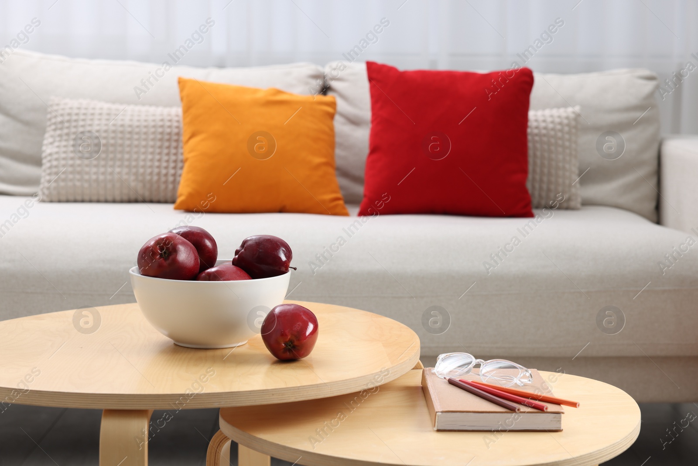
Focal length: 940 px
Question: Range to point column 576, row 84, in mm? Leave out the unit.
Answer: 2540

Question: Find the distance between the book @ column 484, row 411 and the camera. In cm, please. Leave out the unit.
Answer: 137.8

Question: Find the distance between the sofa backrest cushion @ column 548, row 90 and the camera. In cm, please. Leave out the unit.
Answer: 251.1

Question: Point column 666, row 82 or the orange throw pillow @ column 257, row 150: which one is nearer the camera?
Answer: orange throw pillow @ column 257, row 150

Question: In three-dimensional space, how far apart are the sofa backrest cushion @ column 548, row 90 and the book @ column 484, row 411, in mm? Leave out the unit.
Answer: 1344

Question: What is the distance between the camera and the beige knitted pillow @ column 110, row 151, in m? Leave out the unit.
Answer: 2.338

